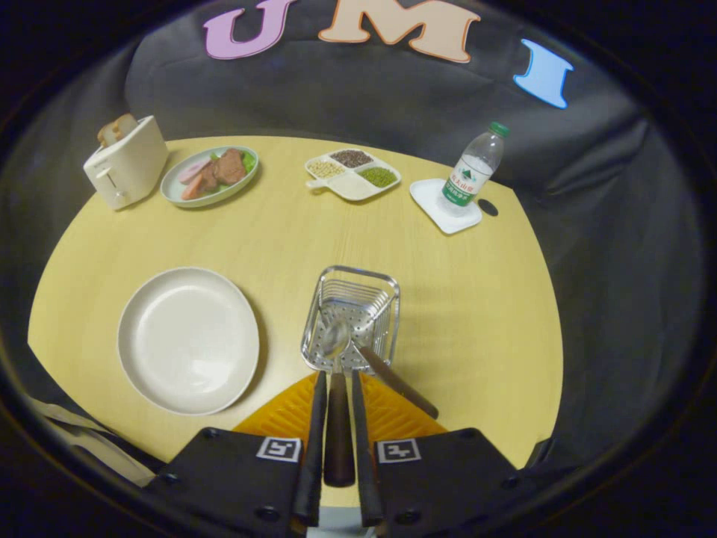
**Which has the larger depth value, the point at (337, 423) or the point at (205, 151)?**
the point at (205, 151)

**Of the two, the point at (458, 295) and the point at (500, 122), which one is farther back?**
the point at (500, 122)

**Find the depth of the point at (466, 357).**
305 mm

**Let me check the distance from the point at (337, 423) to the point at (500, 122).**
708 mm

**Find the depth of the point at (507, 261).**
407 mm

